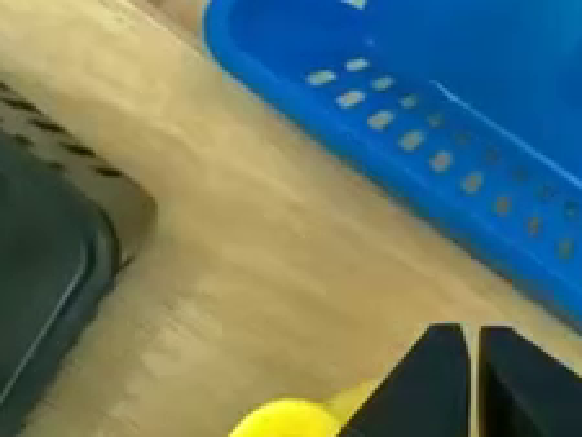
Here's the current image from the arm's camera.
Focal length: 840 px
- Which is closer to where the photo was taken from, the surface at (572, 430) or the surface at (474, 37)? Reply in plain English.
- Pretty sure it's the surface at (572, 430).
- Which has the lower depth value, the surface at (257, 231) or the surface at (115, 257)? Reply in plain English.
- The surface at (115, 257) is closest.
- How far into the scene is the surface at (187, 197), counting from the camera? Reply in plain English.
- It's about 0.218 m away.
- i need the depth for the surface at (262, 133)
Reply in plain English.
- Somewhere near 0.212 m.
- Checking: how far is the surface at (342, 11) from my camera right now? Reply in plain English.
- 0.209 m or so.
